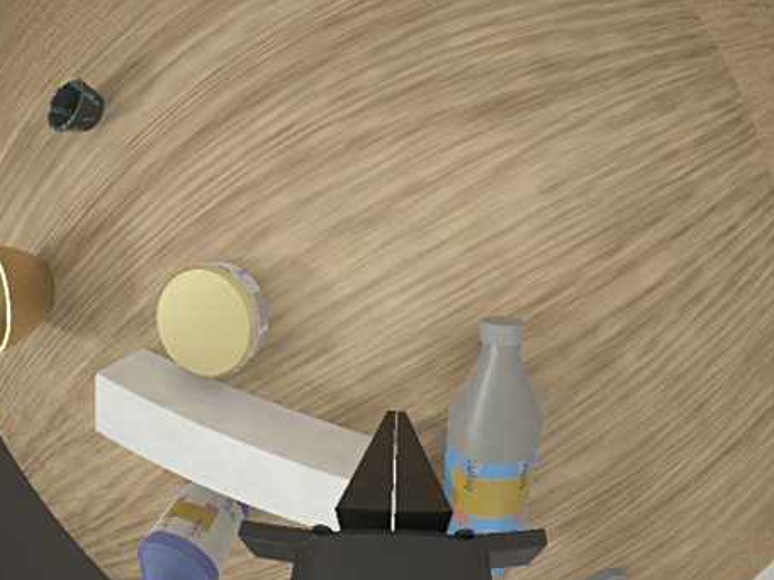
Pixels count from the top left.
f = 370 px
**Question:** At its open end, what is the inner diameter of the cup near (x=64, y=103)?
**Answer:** 4.4 cm

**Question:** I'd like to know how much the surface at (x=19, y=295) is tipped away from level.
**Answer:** 84 degrees

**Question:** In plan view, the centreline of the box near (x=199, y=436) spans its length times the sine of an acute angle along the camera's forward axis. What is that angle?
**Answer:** 20 degrees

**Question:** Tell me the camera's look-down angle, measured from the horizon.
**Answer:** 83 degrees

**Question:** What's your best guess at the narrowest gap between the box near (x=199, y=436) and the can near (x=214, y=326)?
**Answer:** 1.3 cm

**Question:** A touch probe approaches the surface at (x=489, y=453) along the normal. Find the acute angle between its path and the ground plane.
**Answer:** 70 degrees

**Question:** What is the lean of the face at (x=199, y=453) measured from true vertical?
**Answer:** 90 degrees

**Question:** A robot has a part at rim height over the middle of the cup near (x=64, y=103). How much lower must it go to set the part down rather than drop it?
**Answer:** 3.0 cm

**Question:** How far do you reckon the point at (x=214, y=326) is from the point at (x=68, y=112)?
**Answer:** 26.7 cm

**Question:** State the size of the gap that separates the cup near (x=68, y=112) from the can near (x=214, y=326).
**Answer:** 17.7 cm

